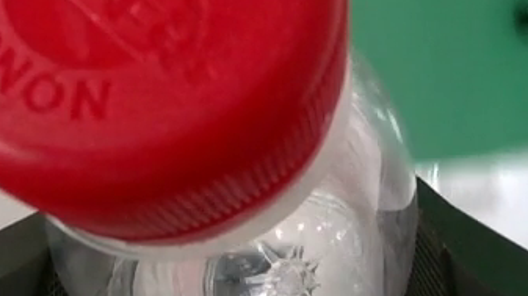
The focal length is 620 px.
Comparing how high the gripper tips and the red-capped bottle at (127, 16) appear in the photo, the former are lower.
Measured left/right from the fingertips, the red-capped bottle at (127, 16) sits 0.9 centimetres to the left.
